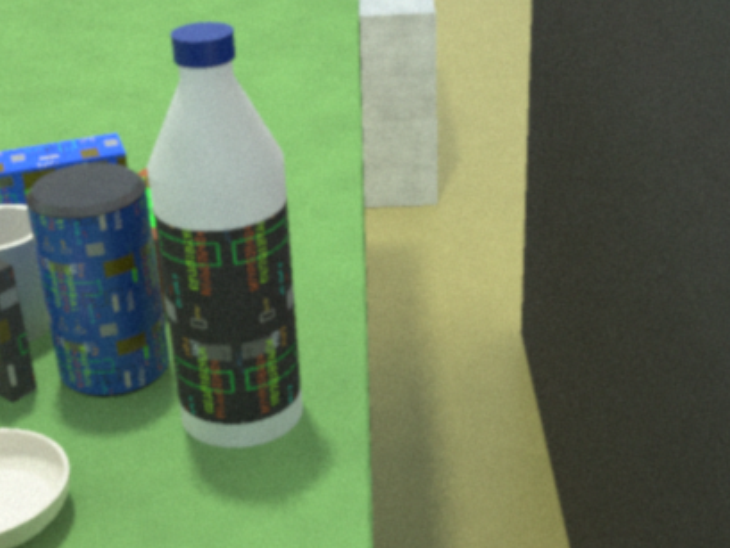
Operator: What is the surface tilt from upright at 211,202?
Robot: 0°.
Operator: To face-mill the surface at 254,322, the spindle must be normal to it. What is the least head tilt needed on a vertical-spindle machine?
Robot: 90°.
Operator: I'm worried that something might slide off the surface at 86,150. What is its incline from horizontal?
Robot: 2°.
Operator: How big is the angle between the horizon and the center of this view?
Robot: 29°.
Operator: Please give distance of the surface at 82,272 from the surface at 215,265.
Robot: 3.8 inches.
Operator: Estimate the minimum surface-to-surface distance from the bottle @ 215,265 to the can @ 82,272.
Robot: 1.0 inches.
